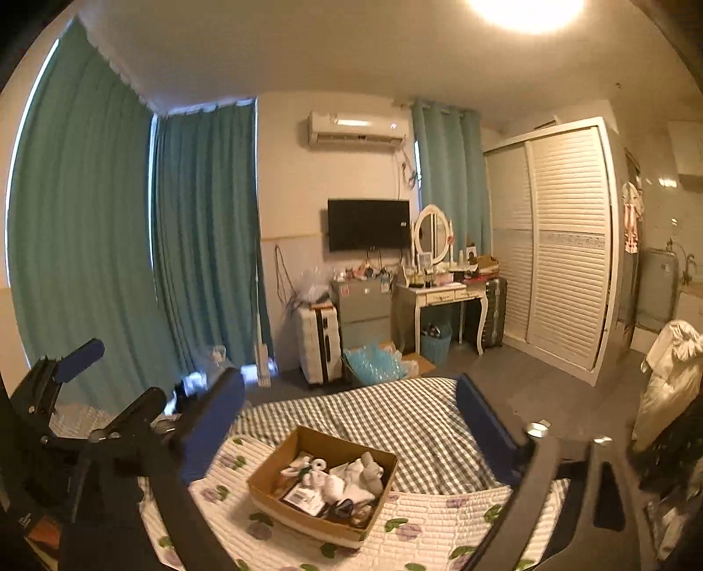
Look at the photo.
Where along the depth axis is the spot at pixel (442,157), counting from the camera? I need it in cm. 226.9
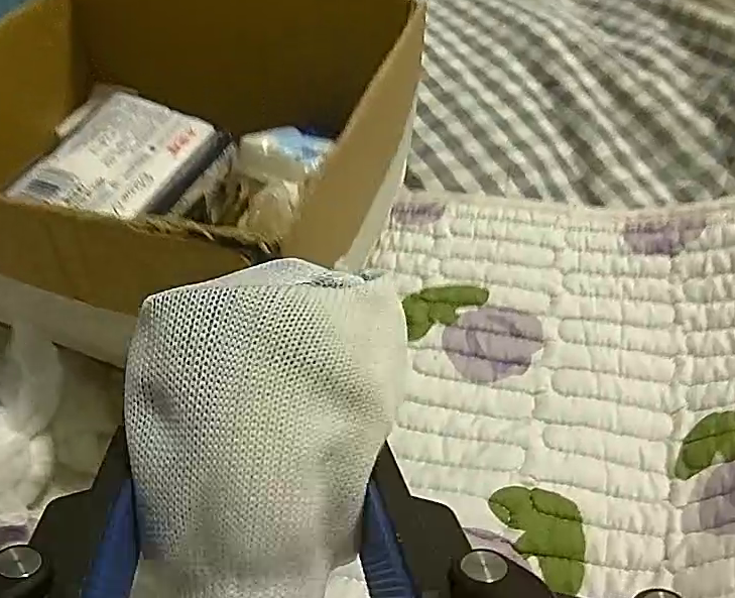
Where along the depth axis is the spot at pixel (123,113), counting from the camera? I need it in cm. 29.3
